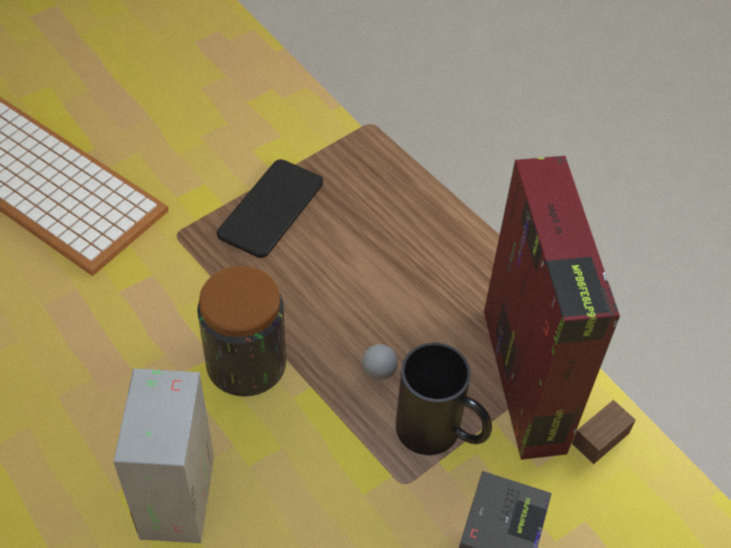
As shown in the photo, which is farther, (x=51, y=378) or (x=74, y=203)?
(x=74, y=203)

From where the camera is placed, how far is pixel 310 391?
1.21 meters

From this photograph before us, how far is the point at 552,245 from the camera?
1.00 m

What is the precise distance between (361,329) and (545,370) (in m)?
0.29

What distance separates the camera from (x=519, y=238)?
3.534 ft

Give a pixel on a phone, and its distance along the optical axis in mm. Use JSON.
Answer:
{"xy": [269, 208], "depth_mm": 1350}

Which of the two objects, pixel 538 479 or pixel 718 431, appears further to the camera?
pixel 718 431

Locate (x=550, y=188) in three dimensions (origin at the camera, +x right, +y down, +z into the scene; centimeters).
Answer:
(17.7, -8.2, 104.4)

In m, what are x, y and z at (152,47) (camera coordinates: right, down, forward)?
(-0.300, -0.320, 1.534)

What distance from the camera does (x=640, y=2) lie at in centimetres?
256.8

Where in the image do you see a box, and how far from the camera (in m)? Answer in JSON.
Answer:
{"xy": [165, 455], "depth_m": 0.964}

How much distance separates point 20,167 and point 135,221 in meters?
0.17

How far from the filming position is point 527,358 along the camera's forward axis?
42.97 inches

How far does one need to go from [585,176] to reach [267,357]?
125.1 cm

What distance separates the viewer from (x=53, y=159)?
54.25 inches

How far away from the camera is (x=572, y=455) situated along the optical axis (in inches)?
45.94

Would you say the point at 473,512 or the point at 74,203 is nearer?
the point at 473,512

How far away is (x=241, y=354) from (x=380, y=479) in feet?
0.65

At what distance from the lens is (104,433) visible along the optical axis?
1.17 m
